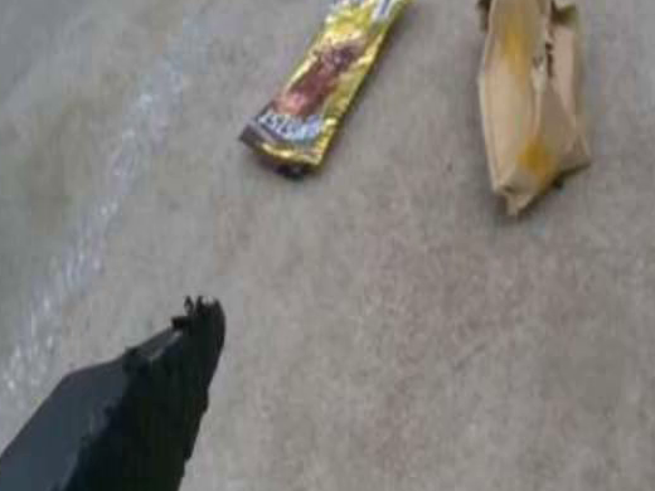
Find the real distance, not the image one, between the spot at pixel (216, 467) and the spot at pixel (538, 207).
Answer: The vector from the spot at pixel (216, 467) to the spot at pixel (538, 207) has a length of 0.27 m.
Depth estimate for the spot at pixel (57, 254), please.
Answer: The spot at pixel (57, 254) appears at a camera distance of 0.54 m.
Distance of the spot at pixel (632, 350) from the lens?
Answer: From the lens, the spot at pixel (632, 350) is about 0.37 m away.
